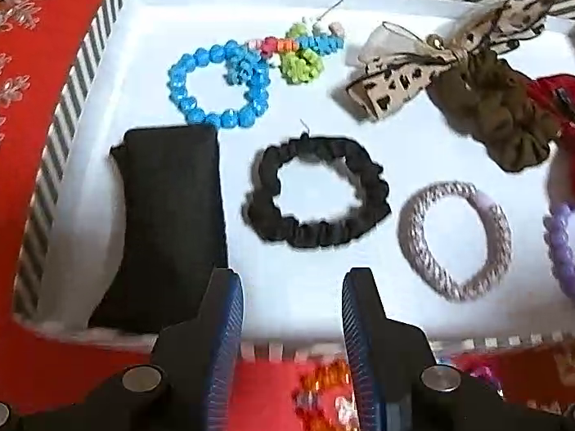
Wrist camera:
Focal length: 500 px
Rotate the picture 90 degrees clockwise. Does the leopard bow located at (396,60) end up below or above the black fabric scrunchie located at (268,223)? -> below
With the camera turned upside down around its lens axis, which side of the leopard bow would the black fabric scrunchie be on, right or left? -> right
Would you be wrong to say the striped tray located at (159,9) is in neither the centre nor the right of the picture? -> no
